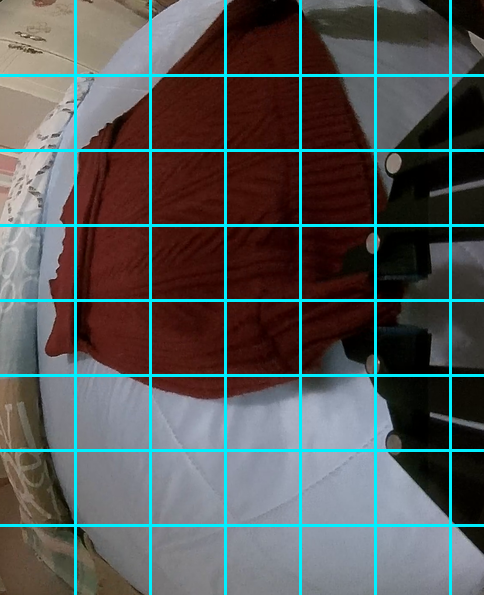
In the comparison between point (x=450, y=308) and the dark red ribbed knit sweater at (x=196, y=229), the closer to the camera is point (x=450, y=308).
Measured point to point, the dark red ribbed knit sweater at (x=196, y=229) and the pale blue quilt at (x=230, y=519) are 9.4 in apart.
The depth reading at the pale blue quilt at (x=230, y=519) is 6.4 in.
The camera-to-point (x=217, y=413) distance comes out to 7.1 in.
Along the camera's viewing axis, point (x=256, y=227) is 5.8 in out.
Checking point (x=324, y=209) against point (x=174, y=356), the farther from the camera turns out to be point (x=174, y=356).
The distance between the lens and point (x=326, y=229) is 5.0 in.
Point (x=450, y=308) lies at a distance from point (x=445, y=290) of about 0.4 in.
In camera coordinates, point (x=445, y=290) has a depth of 4.2 in.
